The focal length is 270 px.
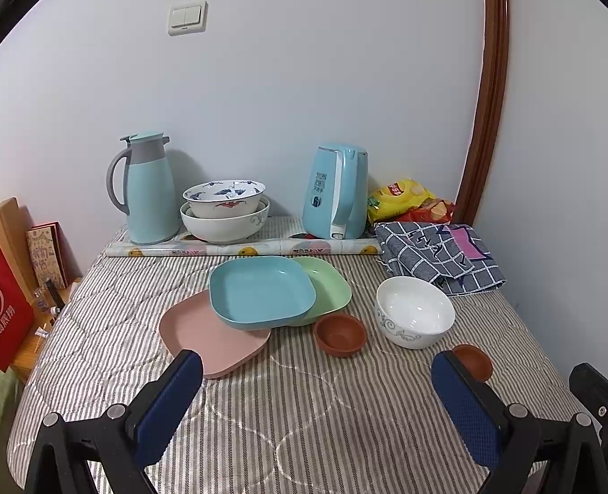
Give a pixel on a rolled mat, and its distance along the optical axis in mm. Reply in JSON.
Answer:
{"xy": [242, 247], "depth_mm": 524}

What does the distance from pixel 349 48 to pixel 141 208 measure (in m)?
0.596

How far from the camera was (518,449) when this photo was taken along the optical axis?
4.0 centimetres

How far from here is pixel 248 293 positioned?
39.4cm

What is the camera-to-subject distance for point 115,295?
406mm

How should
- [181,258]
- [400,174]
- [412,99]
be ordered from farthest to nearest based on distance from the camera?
[400,174] → [412,99] → [181,258]

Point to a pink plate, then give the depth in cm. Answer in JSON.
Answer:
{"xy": [208, 336], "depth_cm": 35.0}

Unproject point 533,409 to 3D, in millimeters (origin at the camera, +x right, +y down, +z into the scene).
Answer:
(341, 231, 242)

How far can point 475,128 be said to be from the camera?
25.02 inches

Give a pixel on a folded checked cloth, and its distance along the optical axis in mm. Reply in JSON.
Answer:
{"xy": [437, 250], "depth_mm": 527}

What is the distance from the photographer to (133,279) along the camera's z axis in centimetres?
44.7

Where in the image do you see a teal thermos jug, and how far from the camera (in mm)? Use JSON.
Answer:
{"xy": [145, 187], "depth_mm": 495}

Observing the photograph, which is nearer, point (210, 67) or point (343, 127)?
point (210, 67)

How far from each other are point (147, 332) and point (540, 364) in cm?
66.1

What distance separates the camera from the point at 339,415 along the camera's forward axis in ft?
0.875

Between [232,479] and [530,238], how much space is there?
75.4cm

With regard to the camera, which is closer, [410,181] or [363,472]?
[363,472]

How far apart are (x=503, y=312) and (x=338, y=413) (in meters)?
0.408

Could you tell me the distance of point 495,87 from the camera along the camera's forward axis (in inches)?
21.14

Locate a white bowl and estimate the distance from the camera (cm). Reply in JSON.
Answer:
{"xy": [413, 311], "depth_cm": 39.8}

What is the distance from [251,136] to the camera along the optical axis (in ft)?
2.008

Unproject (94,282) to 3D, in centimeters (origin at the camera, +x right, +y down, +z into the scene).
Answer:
(-41.9, 5.7, 42.6)

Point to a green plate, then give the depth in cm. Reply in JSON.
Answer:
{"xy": [329, 283], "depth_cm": 46.1}
